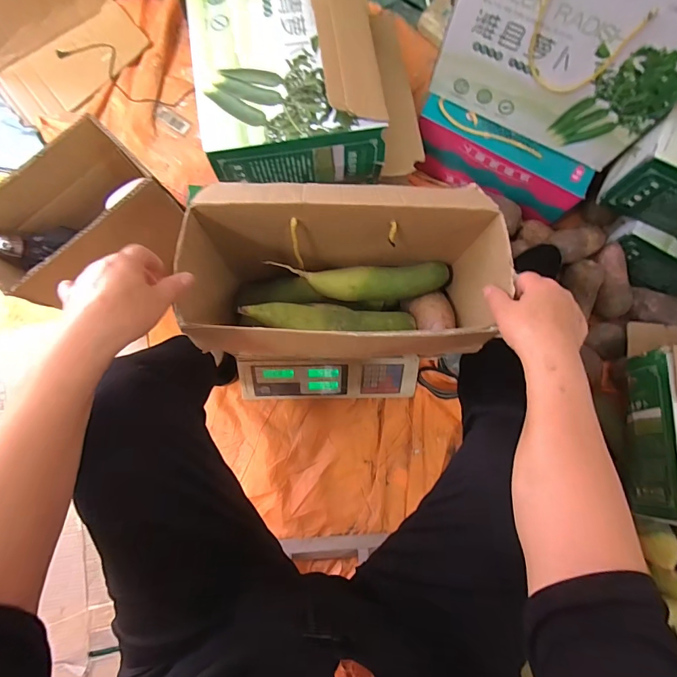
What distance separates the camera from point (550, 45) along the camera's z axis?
0.580m

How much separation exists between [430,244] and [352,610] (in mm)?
450

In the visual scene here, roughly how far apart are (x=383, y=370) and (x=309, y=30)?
1.812 ft

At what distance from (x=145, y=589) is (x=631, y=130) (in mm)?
924

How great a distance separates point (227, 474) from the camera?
0.421 m

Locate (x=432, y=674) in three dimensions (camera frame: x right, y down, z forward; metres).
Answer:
(0.075, 0.273, 0.303)

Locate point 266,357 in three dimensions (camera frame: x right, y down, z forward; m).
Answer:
(-0.132, 0.037, 0.688)

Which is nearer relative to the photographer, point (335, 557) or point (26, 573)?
point (26, 573)

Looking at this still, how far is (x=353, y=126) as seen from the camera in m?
0.555

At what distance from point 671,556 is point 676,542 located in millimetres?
27

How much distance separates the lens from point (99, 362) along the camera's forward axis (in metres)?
0.282

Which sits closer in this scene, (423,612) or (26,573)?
(26,573)

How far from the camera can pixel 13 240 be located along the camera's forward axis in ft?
1.879

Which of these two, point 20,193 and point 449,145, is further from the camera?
point 449,145

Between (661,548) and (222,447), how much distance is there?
81.0cm

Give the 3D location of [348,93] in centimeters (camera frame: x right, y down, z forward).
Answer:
(1.3, -33.8, 53.9)

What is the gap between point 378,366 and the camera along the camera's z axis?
27.96 inches

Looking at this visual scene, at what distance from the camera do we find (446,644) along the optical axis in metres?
0.346

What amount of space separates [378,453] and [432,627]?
1.264 feet

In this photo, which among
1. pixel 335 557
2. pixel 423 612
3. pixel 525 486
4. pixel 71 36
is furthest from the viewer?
pixel 71 36

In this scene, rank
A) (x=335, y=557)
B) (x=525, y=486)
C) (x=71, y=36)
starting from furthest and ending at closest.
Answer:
(x=71, y=36)
(x=335, y=557)
(x=525, y=486)

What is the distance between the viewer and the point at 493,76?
659mm

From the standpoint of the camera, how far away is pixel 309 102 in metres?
0.563
